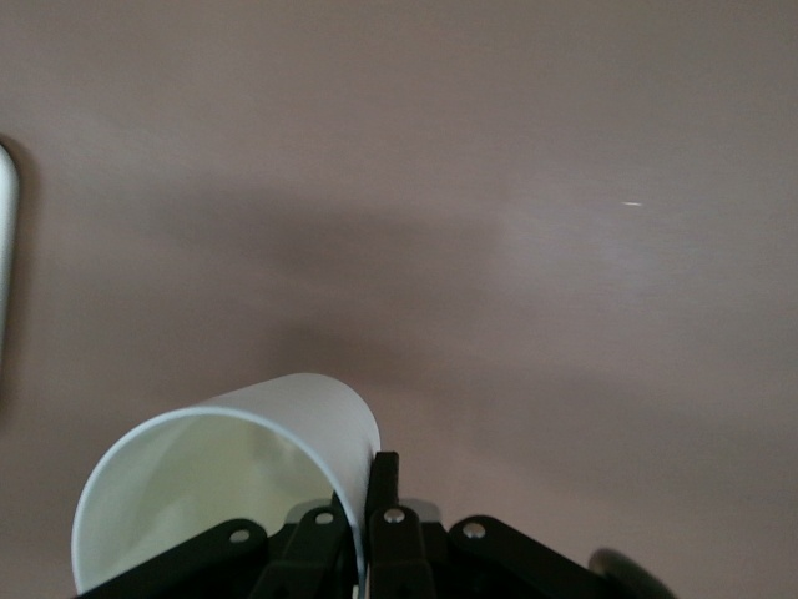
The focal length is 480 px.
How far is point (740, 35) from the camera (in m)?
0.262
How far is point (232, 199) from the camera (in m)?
0.304
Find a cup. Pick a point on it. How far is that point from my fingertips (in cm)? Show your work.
Where the fingertips would meet: at (370, 477), depth ≈ 16.4 cm
Cup: at (253, 452), depth ≈ 19.5 cm
Ahead = object depth - fingertip depth = 19.5 - 16.4 = 3.1 cm
Right of the fingertips ≈ -4.9 cm
Down from the fingertips ≈ 0.1 cm
Straight-line distance = √(ahead² + right² + down²) = √(3.1² + (-4.9)² + 0.1²) = 5.8 cm
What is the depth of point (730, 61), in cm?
26.4
